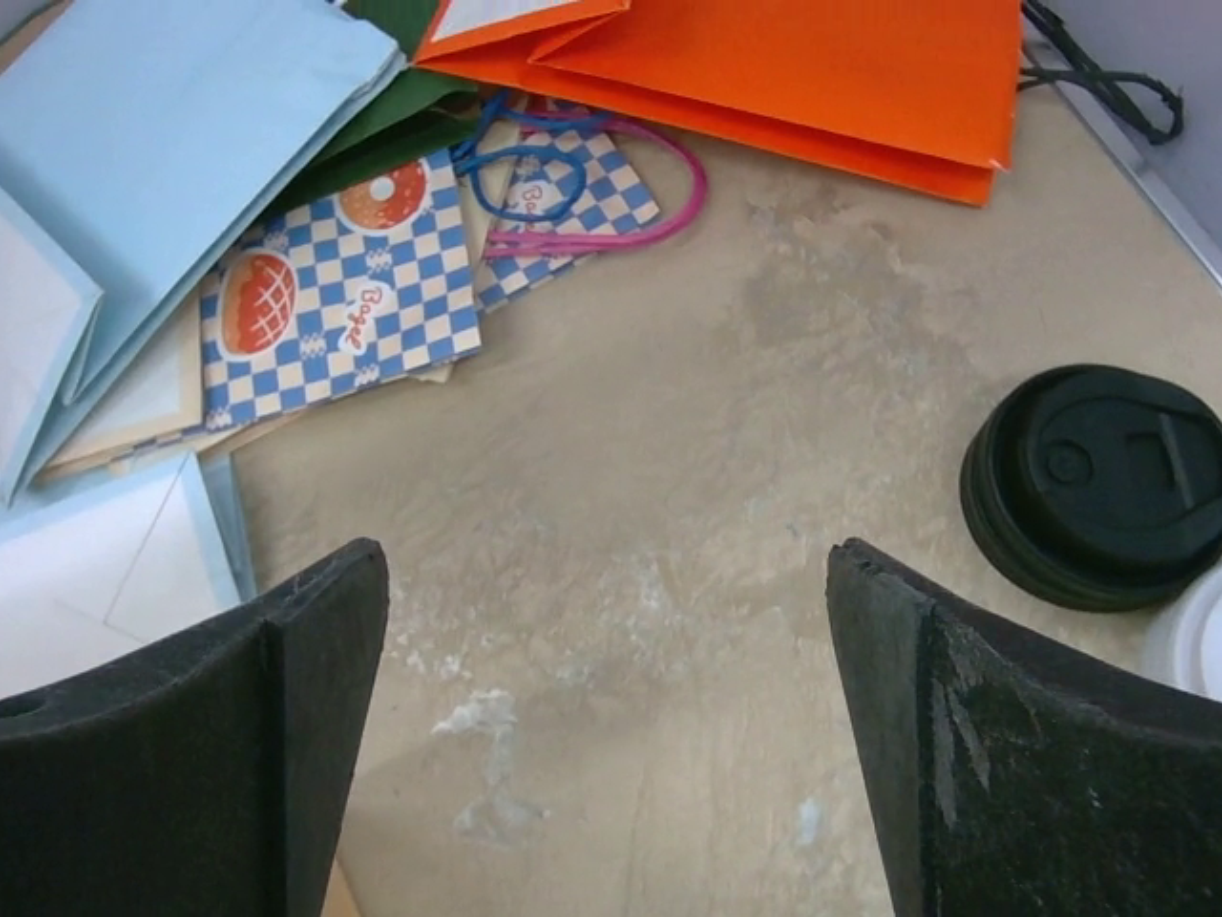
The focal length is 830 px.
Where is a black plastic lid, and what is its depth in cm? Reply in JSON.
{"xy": [1102, 476], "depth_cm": 28.2}
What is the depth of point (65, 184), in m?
0.39
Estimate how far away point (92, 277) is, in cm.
34.0
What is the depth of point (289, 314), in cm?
37.4
